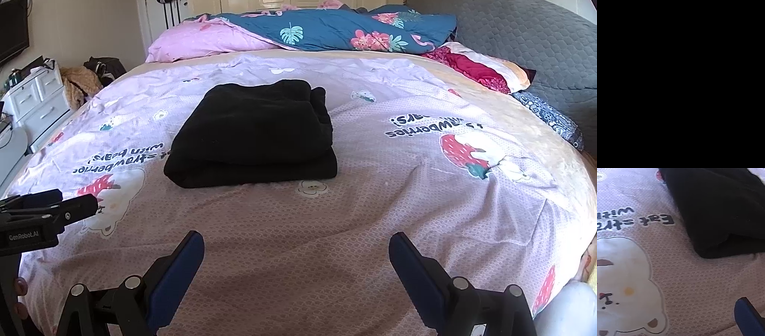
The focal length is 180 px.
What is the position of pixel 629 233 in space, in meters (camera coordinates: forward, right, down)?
(0.248, -0.071, -0.025)

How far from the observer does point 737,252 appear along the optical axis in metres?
0.244

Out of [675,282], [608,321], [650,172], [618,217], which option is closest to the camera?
[608,321]

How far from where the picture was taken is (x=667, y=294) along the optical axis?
0.190 m

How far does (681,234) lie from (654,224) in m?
0.045

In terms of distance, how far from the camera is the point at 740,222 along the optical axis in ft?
0.738

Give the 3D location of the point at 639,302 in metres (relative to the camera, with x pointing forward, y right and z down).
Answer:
(0.177, -0.042, 0.051)

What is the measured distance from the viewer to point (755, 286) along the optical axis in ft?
0.694

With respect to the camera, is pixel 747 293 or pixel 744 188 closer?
pixel 747 293

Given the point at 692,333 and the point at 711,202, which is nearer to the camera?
the point at 692,333

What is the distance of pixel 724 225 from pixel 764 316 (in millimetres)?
117

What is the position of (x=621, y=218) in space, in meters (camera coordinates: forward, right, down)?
(0.268, -0.091, -0.052)

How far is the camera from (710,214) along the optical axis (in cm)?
22.8

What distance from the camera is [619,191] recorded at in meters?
0.312

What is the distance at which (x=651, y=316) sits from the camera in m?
0.167

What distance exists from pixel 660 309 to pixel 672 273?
0.166ft

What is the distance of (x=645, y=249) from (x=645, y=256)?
0.037 feet

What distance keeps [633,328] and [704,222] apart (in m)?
0.149

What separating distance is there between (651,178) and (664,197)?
0.073 metres

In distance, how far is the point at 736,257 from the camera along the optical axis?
24.4 centimetres

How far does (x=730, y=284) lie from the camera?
0.210 meters

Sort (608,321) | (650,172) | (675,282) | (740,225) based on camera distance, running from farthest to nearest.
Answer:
(650,172)
(740,225)
(675,282)
(608,321)

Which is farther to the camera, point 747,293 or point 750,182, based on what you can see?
point 750,182
